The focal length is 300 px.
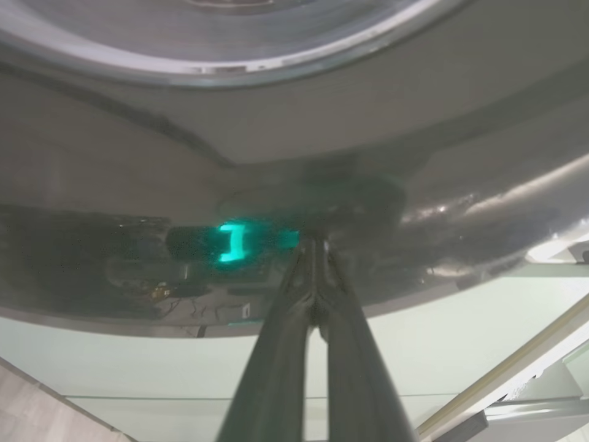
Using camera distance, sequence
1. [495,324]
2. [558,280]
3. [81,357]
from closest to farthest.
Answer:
[558,280], [495,324], [81,357]

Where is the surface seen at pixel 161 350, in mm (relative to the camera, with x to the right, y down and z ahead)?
(-193, 189, 461)

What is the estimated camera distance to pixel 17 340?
474mm

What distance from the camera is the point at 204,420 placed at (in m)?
0.754

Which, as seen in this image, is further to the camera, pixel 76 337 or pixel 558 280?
pixel 76 337

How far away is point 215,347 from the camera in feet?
1.450

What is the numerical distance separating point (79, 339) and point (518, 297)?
586 millimetres

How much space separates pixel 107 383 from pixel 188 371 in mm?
195

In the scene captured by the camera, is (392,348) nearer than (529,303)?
No

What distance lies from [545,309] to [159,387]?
64.5 centimetres

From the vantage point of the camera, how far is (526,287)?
12.52 inches

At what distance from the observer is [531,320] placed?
376 millimetres

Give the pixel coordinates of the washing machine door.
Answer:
(117, 183)

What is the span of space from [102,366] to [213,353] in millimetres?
215

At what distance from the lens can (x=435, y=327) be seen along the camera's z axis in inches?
15.10

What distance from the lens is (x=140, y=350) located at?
0.463 meters

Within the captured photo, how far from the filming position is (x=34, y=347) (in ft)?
1.601

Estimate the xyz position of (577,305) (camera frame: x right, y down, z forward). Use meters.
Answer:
(0.360, 0.109, 0.344)
